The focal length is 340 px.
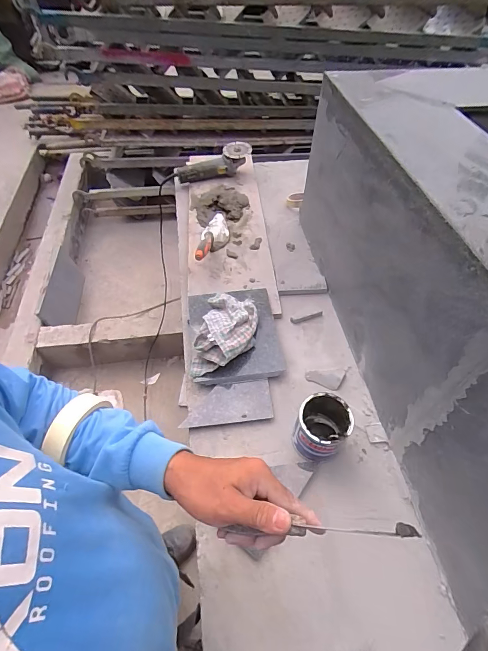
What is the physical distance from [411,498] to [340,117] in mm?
853

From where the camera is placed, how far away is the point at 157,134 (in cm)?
217.9

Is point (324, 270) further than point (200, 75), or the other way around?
point (200, 75)

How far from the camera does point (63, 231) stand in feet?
7.351

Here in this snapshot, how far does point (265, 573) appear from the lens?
606 millimetres

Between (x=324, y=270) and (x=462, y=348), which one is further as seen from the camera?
(x=324, y=270)

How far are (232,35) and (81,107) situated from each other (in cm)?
106.4

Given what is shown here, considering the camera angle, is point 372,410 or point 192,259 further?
point 192,259

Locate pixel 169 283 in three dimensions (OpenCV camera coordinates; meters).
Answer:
(-0.420, -0.236, 1.936)

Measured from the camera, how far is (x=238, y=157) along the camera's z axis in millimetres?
1287

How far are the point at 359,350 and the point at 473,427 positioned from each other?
36.8 cm

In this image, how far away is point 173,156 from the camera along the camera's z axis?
227.0 cm

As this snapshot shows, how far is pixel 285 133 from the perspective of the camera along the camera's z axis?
229.1 cm

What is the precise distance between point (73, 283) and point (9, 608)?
2034mm

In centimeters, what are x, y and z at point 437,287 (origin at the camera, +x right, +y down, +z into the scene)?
(30.1, -5.9, 53.5)

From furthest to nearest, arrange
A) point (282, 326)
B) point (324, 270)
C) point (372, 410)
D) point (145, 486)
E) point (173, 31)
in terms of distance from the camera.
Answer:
point (173, 31), point (324, 270), point (282, 326), point (372, 410), point (145, 486)

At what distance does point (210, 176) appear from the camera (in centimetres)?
135.2

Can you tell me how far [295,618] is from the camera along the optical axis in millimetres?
558

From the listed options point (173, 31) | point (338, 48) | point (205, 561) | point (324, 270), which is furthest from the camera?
point (338, 48)

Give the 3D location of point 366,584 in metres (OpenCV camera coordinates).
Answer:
(0.207, 0.437, 0.580)

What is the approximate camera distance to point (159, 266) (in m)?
2.165

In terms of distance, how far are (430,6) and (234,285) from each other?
2348mm

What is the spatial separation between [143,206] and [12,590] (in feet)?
8.239
